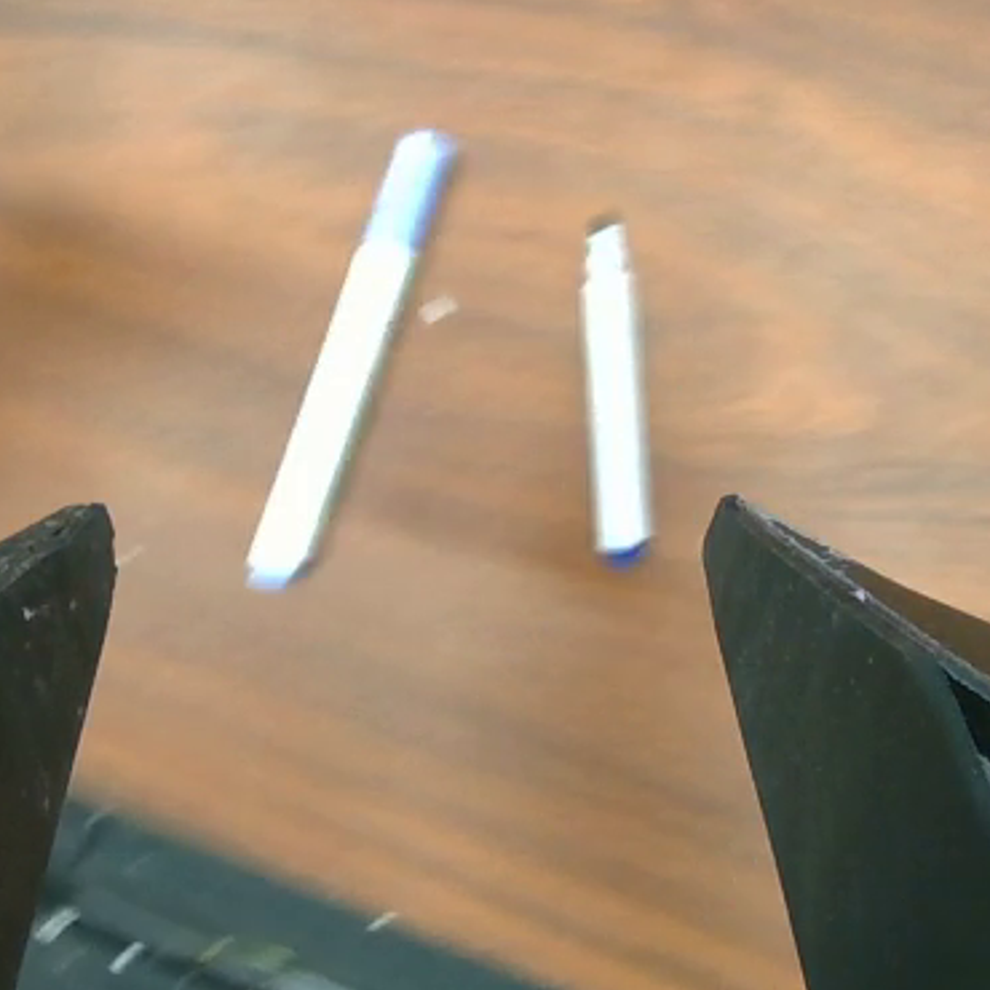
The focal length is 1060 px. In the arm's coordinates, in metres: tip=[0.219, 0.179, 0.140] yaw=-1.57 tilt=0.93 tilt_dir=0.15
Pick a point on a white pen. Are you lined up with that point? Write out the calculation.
White pen: pixel (383, 263)
Spot straight below the gripper: (510, 489)
Gap right in the image: about -0.031 m
Gap up in the image: about 0.058 m
Image right, in the arm's axes = (cos(yaw), sin(yaw)) = (cos(-1.57), sin(-1.57)) = (0.001, -1.000)
Image up, in the arm's axes = (-sin(yaw), cos(yaw)) = (1.000, 0.001)
Move = gap right * image right + gap up * image up = -0.031 * (0.001, -1.000) + 0.058 * (1.000, 0.001) = (0.058, 0.031) m
New position = tip + move = (0.219, 0.179) + (0.058, 0.031) = (0.277, 0.210) m
Length of the move = sqrt(0.058^2 + 0.031^2) = 0.066 m
Lined up (within 0.02 m)? 0.066 >= 0.02, so no
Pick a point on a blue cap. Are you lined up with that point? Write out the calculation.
Blue cap: pixel (426, 156)
Spot straight below the gripper: (510, 489)
Gap right in the image: about -0.020 m
Gap up in the image: about 0.086 m
Image right, in the arm's axes = (cos(yaw), sin(yaw)) = (cos(-1.57), sin(-1.57)) = (0.001, -1.000)
Image up, in the arm's axes = (-sin(yaw), cos(yaw)) = (1.000, 0.001)
Move = gap right * image right + gap up * image up = -0.020 * (0.001, -1.000) + 0.086 * (1.000, 0.001) = (0.086, 0.020) m
New position = tip + move = (0.219, 0.179) + (0.086, 0.020) = (0.305, 0.199) m
Length of the move = sqrt(0.086^2 + 0.020^2) = 0.088 m
Lined up (within 0.02 m)? 0.088 >= 0.02, so no
